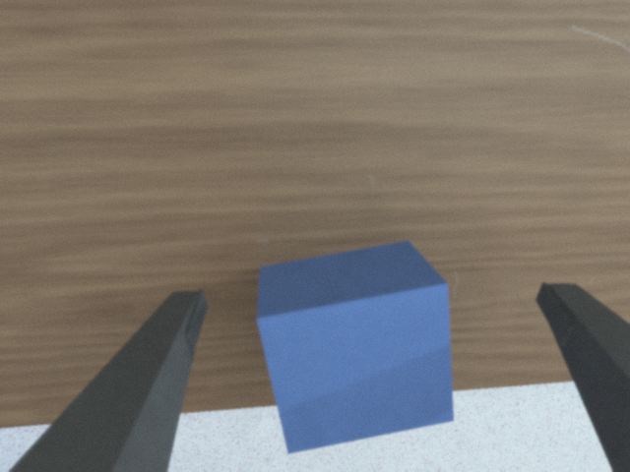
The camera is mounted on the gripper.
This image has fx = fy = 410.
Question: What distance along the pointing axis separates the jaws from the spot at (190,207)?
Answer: 15 mm

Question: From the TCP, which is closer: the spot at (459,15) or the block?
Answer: The block

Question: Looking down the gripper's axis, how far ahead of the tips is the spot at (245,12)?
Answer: 32 mm

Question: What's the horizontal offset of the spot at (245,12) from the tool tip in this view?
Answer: 32 mm to the left

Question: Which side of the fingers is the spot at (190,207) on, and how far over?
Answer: 49 mm to the left

